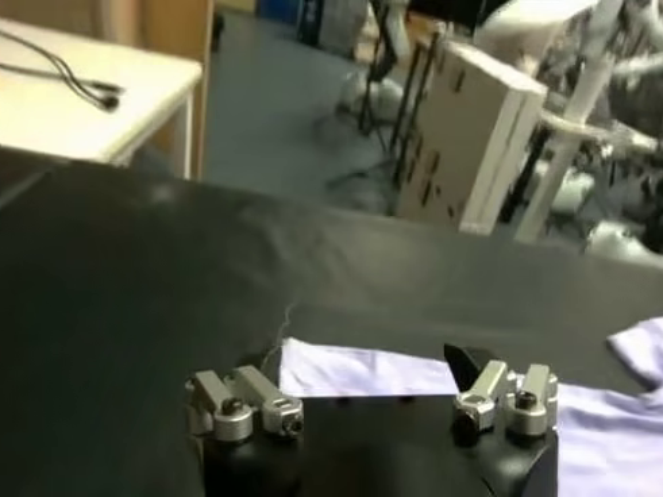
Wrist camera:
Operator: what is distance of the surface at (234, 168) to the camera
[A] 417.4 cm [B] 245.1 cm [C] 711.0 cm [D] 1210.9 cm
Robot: B
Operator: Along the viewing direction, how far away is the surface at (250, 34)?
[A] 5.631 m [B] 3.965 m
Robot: A
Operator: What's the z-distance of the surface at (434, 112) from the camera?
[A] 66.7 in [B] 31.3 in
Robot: A
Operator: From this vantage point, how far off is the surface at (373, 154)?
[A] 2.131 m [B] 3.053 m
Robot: B
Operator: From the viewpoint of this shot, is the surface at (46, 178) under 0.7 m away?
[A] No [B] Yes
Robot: B
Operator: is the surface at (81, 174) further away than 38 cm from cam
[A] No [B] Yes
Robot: B
